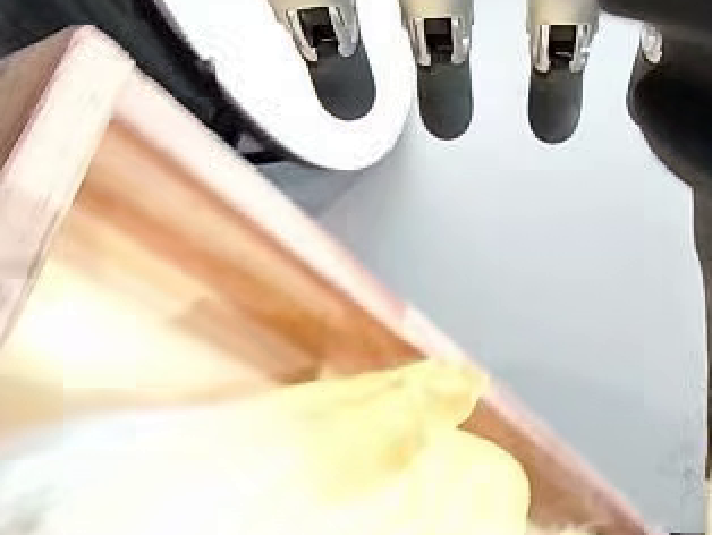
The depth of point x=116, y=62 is 8.4 in.
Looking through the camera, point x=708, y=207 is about 2.7 in away.
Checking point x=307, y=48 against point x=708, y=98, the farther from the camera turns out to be point x=307, y=48.
